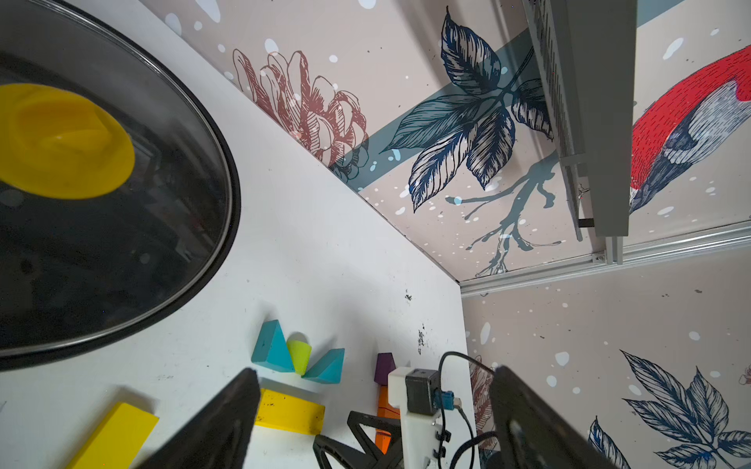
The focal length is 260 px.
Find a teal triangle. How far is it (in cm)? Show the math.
Pixel: (272, 357)
Edges: (251, 356), (286, 345)
Apparent size = sqrt((286 - 251)^2 + (356 - 345)^2) = 37 px
Actual size: about 3.7 cm
Distance from the camera = focal length * actual size / apparent size = 260 * 3.7 / 37 = 26.0 cm
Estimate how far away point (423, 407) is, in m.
0.250
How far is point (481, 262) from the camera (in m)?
0.822
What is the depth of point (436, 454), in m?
0.249
